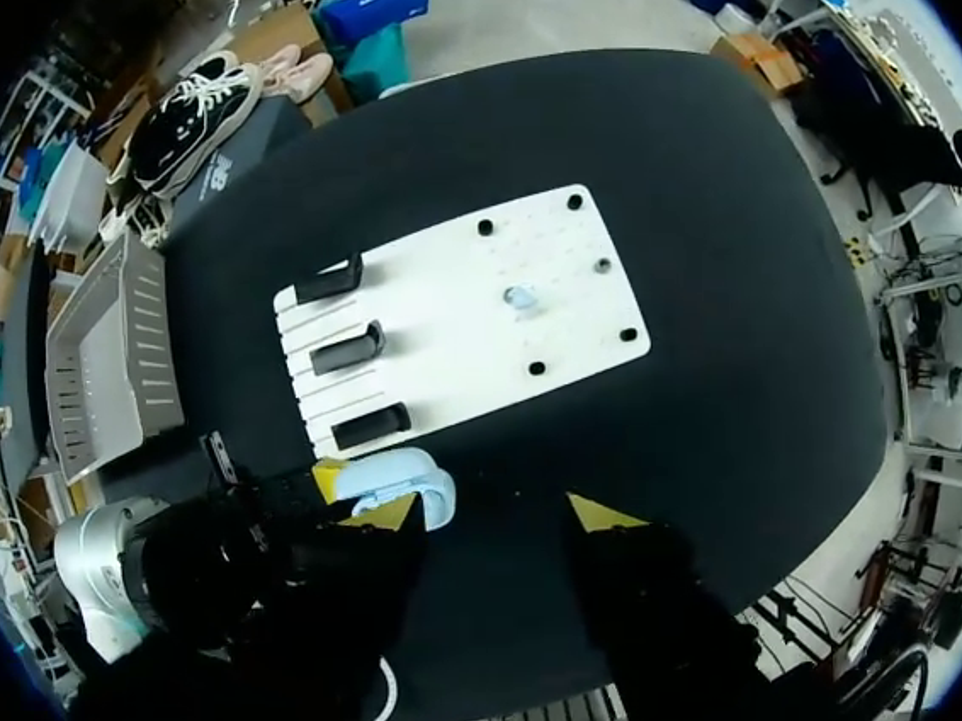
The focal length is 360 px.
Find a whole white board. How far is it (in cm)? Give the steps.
Position in the image: (471, 327)
Endpoints: (424, 228), (488, 411)
Size in pixels = sqrt((488 - 424)^2 + (411 - 228)^2) = 194 px
Actual size: about 16.0 cm
Distance = focal length * actual size / size in pixels = 360 * 16.0 / 194 = 29.7 cm
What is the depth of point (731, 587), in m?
0.282
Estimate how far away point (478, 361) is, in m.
0.279
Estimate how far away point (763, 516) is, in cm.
28.5
